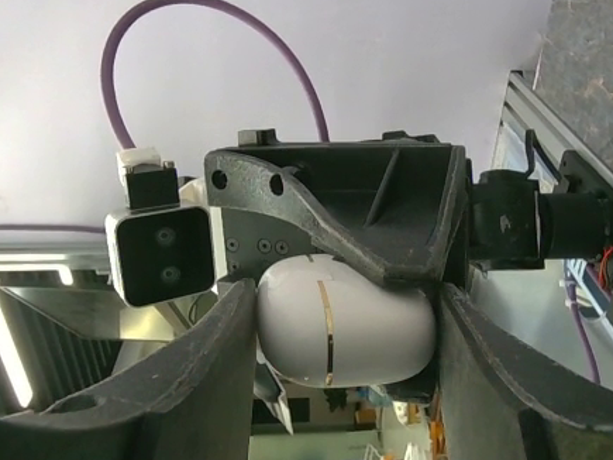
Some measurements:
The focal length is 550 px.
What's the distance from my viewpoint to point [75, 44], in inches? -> 28.0 in.
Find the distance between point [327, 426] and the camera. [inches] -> 194.4 in.
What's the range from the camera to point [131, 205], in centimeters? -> 25.0 cm.
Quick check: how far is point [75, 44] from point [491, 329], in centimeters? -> 73.6 cm.
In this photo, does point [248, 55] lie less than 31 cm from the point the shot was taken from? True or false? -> False.
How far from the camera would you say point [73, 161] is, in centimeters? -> 80.6 cm.
